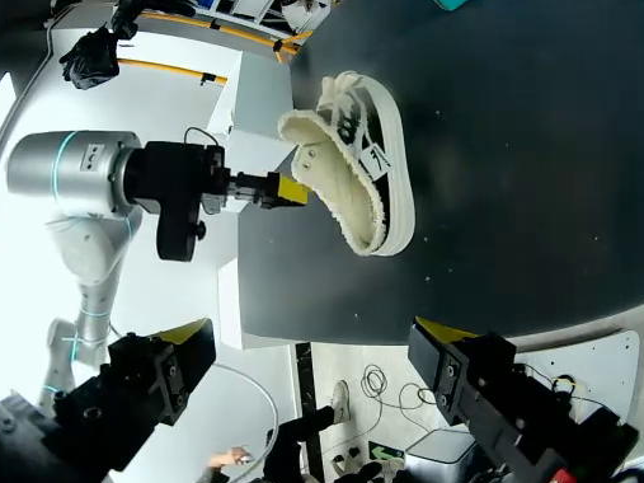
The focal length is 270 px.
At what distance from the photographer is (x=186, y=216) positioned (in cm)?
22.0

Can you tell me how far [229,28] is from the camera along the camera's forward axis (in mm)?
1430

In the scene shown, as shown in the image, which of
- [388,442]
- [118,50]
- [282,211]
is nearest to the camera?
[282,211]

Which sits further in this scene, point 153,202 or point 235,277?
point 235,277

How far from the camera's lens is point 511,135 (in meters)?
0.187

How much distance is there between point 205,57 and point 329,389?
8.584 feet

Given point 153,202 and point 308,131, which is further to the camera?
point 308,131

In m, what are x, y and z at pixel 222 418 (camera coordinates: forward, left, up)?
(1.336, 0.611, -1.129)

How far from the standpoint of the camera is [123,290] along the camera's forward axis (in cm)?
121.0

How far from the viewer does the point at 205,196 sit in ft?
0.842

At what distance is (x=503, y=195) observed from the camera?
0.197 meters

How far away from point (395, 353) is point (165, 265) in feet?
4.426

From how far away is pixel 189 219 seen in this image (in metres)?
0.224

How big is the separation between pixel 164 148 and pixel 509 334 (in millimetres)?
362

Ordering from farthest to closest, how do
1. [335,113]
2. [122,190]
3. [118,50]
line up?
[118,50] > [335,113] > [122,190]

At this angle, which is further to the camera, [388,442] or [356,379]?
[356,379]

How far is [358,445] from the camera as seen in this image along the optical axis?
49.71 inches

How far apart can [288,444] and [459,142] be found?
1.402 meters

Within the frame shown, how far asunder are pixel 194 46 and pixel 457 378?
2.442 metres

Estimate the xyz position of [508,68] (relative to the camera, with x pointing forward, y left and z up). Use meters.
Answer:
(0.176, -0.190, 0.170)

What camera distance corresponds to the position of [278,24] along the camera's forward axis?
1921 mm

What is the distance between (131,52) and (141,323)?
1.997 metres

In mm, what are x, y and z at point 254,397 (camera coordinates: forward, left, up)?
(1490, 427, -1016)
